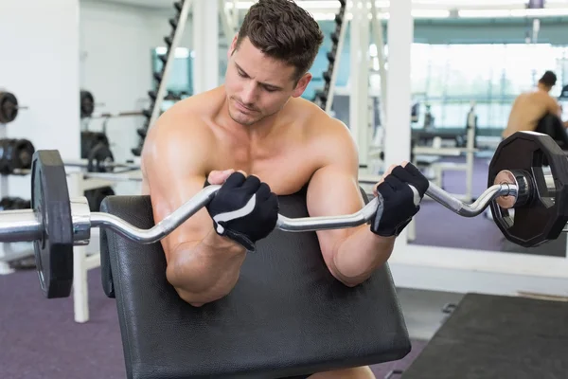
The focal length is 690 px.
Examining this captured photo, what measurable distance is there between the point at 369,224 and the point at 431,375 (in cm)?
117

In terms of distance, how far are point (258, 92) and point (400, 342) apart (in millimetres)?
649

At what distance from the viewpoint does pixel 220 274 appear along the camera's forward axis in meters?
1.39

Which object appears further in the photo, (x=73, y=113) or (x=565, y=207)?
(x=73, y=113)

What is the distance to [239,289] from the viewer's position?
1530 millimetres

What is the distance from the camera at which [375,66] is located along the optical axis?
541 centimetres

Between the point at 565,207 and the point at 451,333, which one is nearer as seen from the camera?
the point at 565,207

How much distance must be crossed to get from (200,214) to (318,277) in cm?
31

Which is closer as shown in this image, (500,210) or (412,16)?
(500,210)

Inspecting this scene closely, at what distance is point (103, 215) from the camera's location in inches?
42.6

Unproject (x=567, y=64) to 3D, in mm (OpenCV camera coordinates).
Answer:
(2586, -1135, 6336)

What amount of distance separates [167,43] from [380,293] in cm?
377

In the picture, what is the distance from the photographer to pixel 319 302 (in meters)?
1.57

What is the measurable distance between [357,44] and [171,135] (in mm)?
3721

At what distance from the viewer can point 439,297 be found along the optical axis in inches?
167

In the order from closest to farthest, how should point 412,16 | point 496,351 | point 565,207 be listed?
point 565,207 < point 496,351 < point 412,16

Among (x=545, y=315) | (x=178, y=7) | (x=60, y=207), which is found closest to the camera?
(x=60, y=207)

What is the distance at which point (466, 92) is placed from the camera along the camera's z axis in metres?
9.76

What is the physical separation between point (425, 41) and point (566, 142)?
4.53 feet

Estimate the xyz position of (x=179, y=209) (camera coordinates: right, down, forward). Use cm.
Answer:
(-17, 3, 110)

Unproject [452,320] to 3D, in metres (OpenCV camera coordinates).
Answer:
(0.74, 0.57, 3.04)

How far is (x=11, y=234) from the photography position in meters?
1.03

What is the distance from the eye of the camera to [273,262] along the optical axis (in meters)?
1.58
